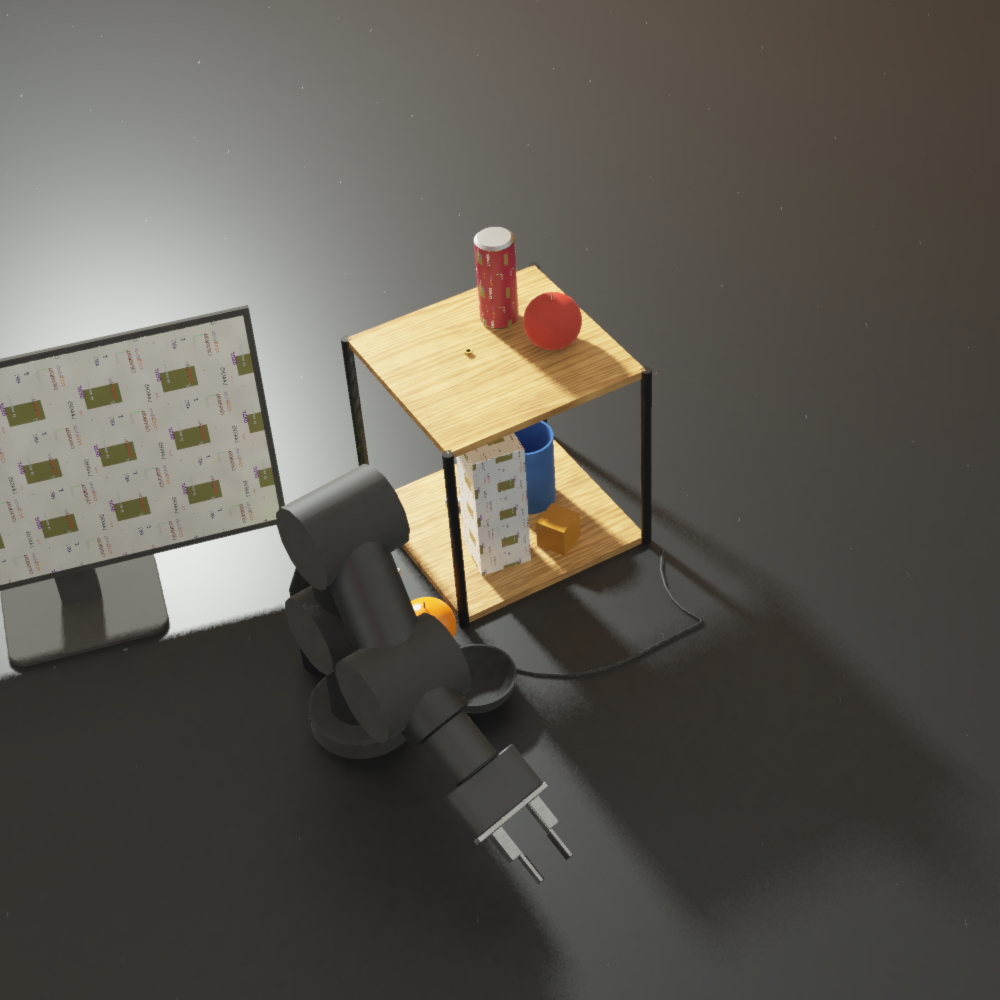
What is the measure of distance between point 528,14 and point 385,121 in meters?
0.48

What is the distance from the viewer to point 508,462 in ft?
7.87

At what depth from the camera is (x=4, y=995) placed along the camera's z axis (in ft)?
6.82

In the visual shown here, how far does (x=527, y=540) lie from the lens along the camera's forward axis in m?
2.51

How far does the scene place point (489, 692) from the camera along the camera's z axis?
93.33 inches

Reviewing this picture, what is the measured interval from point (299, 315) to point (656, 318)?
59.0cm

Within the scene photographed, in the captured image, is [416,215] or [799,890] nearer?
[799,890]

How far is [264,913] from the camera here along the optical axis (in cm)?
214.2

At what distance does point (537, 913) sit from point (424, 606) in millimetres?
460

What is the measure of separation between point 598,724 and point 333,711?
34.0cm

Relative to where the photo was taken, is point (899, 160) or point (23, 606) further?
point (899, 160)

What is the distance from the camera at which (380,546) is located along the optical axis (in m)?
2.07

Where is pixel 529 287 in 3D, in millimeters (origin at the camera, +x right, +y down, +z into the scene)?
(41, -294, 2504)

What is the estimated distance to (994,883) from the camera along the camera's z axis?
2.12 metres

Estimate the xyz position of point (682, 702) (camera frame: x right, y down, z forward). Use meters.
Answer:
(0.236, 0.262, 2.346)

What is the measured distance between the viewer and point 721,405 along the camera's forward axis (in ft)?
9.11

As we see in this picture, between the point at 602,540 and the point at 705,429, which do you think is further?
the point at 705,429

